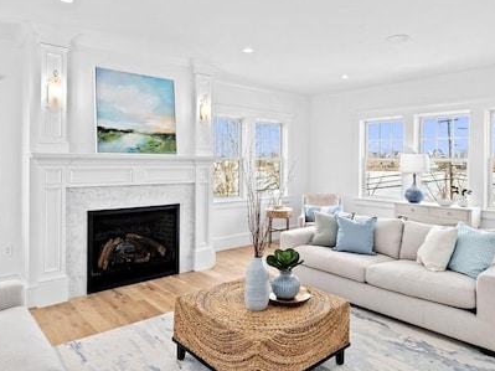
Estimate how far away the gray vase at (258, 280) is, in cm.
247.1
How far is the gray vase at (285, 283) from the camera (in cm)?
259.4
